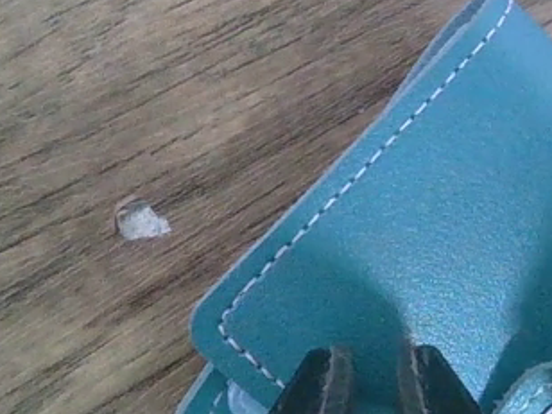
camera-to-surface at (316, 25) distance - 10.8 cm
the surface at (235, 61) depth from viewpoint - 10.6 cm
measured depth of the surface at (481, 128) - 9.7 cm
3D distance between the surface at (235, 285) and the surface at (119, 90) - 3.2 cm
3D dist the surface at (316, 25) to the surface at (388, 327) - 4.7 cm
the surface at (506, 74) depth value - 9.7 cm
